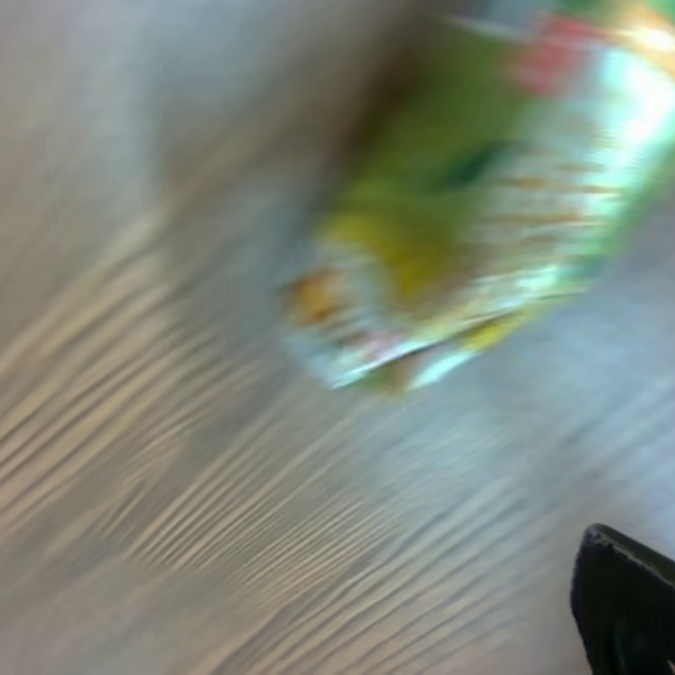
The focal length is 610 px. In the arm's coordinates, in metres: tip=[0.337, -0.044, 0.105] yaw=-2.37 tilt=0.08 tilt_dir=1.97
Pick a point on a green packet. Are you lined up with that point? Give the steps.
Green packet: at (572, 102)
Going straight down, the gripper lands at: (289, 289)
Offset right in the picture ≈ 0.059 m
Offset up in the picture ≈ 0.058 m
Picture right, in the arm's axes = (cos(yaw), sin(yaw)) = (cos(-2.37), sin(-2.37)) = (-0.717, -0.697)
Picture up, in the arm's axes = (-sin(yaw), cos(yaw)) = (0.697, -0.717)
Move = offset right · picture right + offset up · picture up = 0.059 · (-0.717, -0.697) + 0.058 · (0.697, -0.717) = (-0.002, -0.083) m
New position = tip + move = (0.337, -0.044) + (-0.002, -0.083) = (0.335, -0.127) m
Distance to move = √((-0.002)² + (-0.083)²) = 0.083 m
Lined up (within 0.02 m)? 0.083 ≥ 0.02, so no
